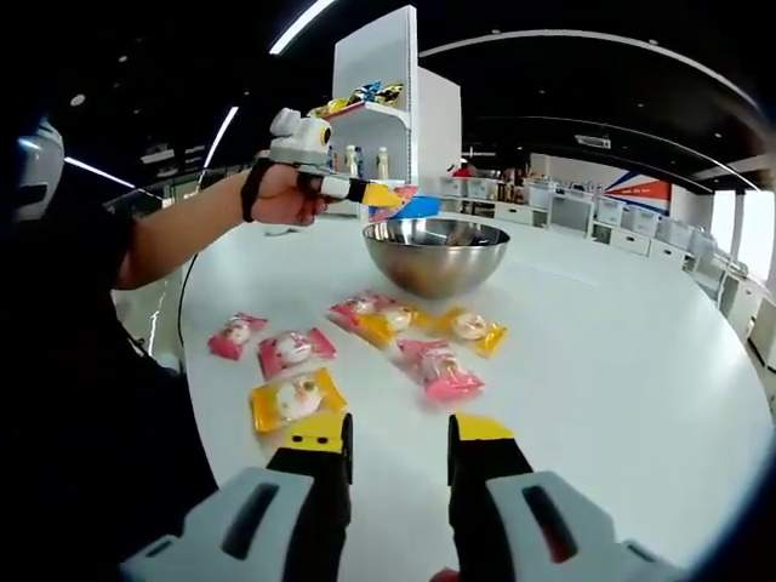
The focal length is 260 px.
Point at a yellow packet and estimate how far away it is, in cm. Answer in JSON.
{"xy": [281, 403], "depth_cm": 15.7}
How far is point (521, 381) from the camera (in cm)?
19.8
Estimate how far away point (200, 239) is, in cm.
27.1
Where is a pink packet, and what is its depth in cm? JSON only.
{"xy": [281, 352], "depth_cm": 21.4}
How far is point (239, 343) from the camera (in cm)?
23.5
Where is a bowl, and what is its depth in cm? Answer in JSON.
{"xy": [434, 257], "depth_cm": 26.3}
